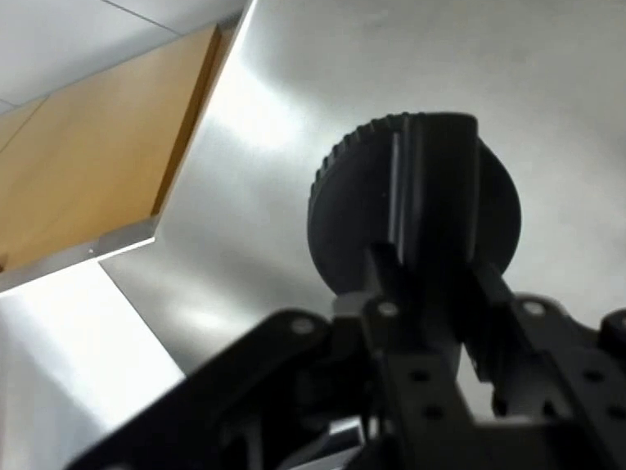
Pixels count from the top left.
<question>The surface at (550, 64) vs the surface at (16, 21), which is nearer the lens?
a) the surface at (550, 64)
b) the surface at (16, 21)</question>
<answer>a</answer>
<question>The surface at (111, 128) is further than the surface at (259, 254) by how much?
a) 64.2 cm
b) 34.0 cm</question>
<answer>b</answer>
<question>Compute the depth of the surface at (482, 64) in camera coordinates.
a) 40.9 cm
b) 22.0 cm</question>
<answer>a</answer>
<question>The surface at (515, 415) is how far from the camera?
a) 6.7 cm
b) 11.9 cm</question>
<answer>b</answer>
